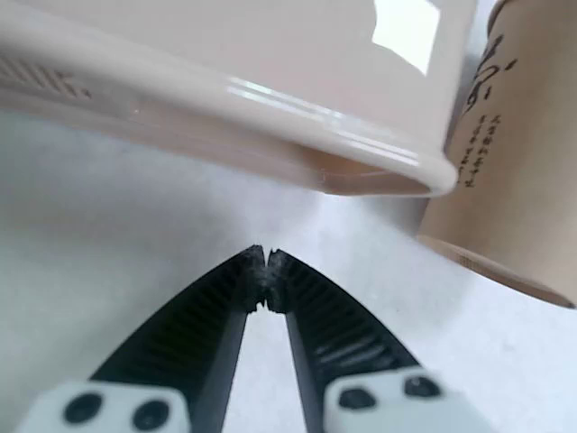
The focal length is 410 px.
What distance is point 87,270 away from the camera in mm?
159

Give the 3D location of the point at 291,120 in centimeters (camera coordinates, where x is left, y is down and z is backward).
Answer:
(0.1, -2.0, -8.4)

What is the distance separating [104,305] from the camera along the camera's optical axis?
160 mm

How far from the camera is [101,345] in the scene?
0.159m

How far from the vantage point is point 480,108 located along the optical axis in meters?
0.163

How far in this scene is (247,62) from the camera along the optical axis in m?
0.083

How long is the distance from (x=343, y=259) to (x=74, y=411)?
0.432 feet

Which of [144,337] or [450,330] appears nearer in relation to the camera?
[144,337]

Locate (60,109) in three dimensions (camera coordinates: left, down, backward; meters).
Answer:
(0.089, -0.040, -0.152)

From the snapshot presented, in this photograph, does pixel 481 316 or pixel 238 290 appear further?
pixel 481 316

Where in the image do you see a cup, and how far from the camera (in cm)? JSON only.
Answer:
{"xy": [514, 180], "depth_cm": 14.2}

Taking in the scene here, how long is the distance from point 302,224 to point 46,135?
10.8 centimetres

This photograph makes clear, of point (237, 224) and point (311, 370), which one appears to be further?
point (237, 224)

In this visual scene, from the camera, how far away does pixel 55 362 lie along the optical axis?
0.507 feet

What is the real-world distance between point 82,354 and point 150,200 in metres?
0.064

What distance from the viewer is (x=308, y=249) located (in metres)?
0.184

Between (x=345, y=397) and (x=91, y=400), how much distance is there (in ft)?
0.157

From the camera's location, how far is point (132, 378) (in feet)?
0.279
